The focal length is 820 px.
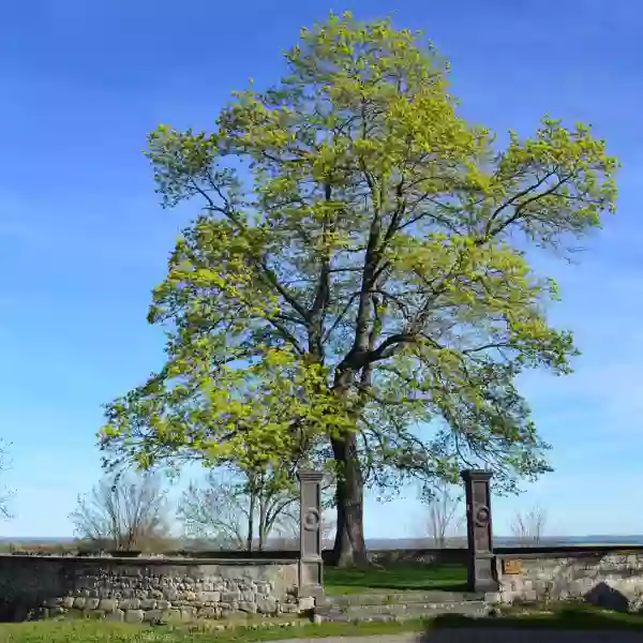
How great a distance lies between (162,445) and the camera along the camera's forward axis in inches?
755

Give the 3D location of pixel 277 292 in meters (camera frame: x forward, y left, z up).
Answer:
(23.09, 1.25, 0.83)

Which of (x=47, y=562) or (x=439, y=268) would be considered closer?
(x=47, y=562)

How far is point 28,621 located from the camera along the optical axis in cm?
1709

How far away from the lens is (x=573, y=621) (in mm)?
15609

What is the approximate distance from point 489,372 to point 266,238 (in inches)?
273

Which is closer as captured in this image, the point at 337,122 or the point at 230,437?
the point at 230,437

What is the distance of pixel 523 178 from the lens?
22.9m

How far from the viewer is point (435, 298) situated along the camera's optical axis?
859 inches

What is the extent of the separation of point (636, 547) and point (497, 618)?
5704 mm

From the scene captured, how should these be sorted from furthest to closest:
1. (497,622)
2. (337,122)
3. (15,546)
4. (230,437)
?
(15,546) > (337,122) > (230,437) > (497,622)

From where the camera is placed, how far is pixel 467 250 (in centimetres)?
2072

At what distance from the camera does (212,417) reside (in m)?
18.2

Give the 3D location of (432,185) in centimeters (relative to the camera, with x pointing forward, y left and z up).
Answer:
(2217, -299, 365)

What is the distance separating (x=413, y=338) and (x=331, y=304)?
3015mm

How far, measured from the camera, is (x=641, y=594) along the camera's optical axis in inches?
720

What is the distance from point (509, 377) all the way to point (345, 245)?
18.5 feet

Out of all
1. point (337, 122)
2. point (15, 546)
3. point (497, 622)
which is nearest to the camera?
point (497, 622)

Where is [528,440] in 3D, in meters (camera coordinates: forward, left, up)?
(22.02, -5.55, -3.20)

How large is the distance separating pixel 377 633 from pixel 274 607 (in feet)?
8.23

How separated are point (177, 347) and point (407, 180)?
7.72m

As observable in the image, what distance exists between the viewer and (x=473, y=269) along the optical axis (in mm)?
20906

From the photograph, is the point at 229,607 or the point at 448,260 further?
the point at 448,260
